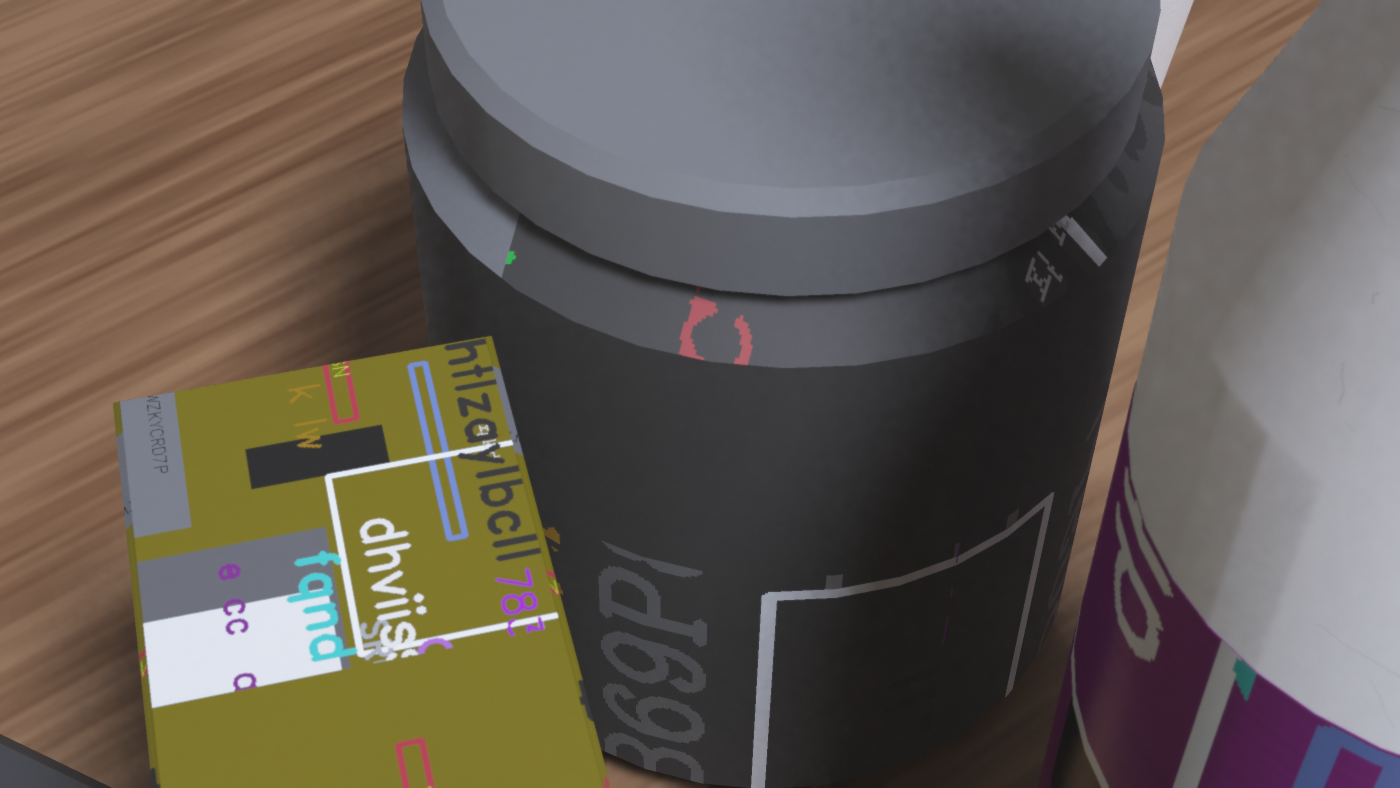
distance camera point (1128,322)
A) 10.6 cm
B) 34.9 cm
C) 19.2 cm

B)

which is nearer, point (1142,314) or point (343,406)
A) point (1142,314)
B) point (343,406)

B)

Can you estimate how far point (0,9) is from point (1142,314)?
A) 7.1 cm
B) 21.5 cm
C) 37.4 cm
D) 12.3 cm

B)

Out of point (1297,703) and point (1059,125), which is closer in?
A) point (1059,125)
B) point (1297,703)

B)

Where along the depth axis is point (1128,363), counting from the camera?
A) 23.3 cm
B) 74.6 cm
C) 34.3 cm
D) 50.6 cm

C)

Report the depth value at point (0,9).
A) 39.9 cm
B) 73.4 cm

A)

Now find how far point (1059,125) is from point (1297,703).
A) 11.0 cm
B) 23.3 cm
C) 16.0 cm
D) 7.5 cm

D)

